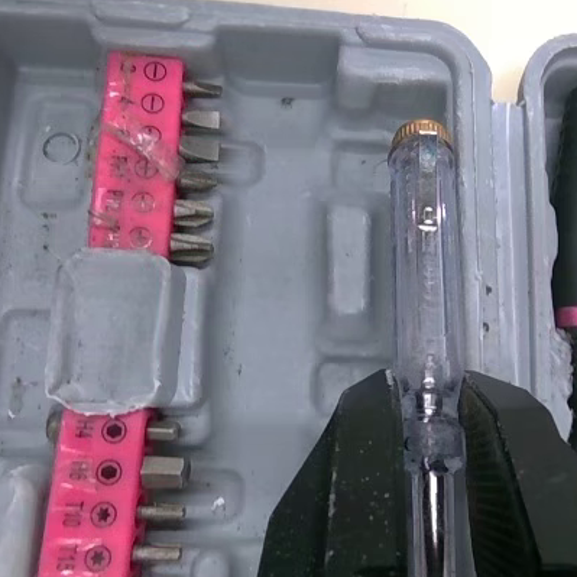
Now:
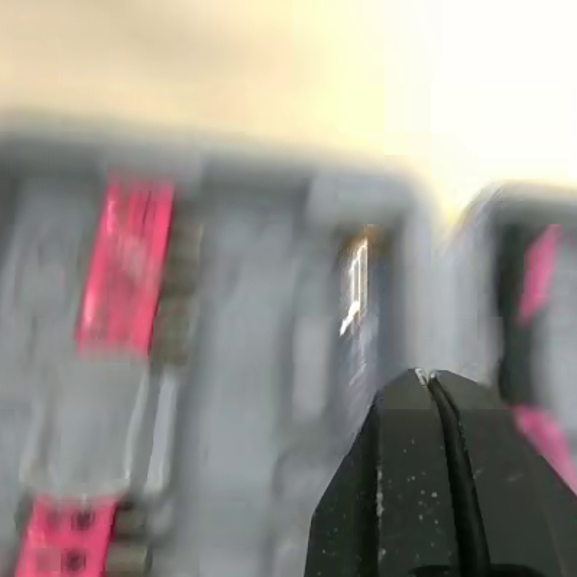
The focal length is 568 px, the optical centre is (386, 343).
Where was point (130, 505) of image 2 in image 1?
[163, 415]
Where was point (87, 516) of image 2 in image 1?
[118, 428]
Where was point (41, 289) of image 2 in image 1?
[49, 186]
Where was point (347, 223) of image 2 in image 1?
[384, 93]
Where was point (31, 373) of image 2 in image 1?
[48, 278]
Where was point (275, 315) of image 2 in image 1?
[306, 205]
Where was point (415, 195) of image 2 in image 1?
[464, 54]
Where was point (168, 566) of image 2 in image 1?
[207, 475]
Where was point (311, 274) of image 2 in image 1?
[345, 155]
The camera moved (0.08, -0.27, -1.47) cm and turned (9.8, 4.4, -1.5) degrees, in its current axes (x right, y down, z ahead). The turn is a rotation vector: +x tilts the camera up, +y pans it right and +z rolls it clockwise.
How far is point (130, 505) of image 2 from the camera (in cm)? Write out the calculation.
Match in image 1: (163, 415)
Lens distortion: small
Corrected for the turn = (163, 415) rotated by (-9.8, -4.4, 1.5) degrees = (98, 514)
Parallax in x = 98 - 130 = -32 px
Pixels from centre = 98 - 386 = -288 px
Depth = (focal length * move right - pixels from centre * move ahead) / parallax = (568 * 0.08 - (-288) * (-1.47)) / (-32) = (45.44 - 423.36) / (-32) = -377.92 / (-32) = 11.8 cm
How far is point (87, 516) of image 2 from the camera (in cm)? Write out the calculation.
Match in image 1: (118, 428)
Lens distortion: small
Corrected for the turn = (118, 428) rotated by (-9.8, -4.4, 1.5) degrees = (46, 528)
Parallax in x = 46 - 87 = -41 px
Pixels from centre = 46 - 386 = -340 px
Depth = (focal length * move right - pixels from centre * move ahead) / parallax = (568 * 0.08 - (-340) * (-1.47)) / (-41) = (45.44 - 499.8) / (-41) = -454.36 / (-41) = 11.1 cm
